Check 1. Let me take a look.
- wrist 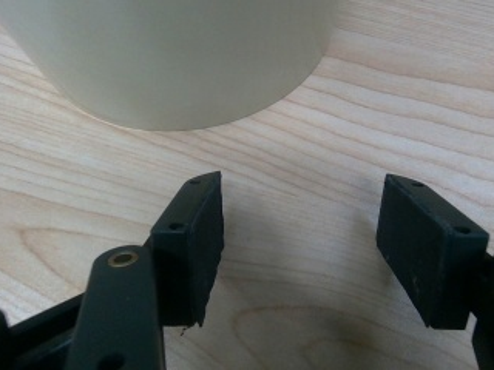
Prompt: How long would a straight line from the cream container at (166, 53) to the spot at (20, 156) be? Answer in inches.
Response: The distance is about 2.9in.

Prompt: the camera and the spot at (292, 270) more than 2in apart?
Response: Yep.

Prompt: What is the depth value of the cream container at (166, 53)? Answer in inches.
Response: Close to 3.7in.

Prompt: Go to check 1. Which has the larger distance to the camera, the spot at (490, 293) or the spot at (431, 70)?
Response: The spot at (431, 70) is further.

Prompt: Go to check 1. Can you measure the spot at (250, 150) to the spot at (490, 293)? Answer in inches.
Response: approx 3.3in

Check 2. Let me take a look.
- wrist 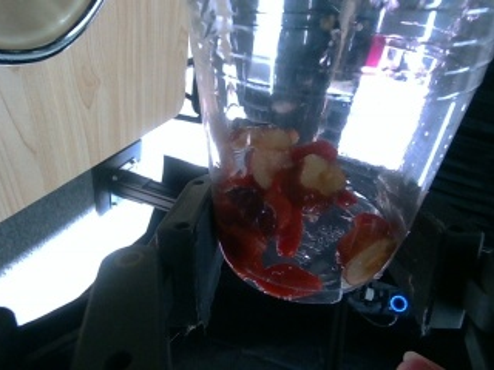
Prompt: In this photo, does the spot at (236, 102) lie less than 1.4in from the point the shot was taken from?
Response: Nope.

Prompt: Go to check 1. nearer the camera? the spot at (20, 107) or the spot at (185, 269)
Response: That would be the spot at (185, 269).

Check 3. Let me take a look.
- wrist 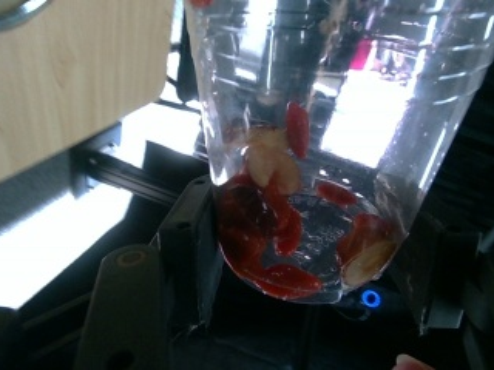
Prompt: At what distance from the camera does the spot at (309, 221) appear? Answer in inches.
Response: It's roughly 2.9in from the lens.

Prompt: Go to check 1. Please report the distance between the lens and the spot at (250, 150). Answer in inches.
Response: About 4.8in from the camera.

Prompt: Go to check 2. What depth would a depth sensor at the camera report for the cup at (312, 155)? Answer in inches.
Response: Maybe 2.6in.

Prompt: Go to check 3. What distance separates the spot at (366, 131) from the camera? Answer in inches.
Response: Around 2.4in.

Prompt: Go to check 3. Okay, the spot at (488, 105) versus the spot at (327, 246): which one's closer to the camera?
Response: Pretty sure it's the spot at (327, 246).

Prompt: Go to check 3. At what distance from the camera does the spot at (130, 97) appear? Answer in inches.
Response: Roughly 16.0in from the viewpoint.

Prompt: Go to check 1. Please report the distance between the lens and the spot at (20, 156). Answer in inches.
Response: The spot at (20, 156) sits about 5.0in away.

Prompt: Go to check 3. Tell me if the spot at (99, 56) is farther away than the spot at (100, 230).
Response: Nope.

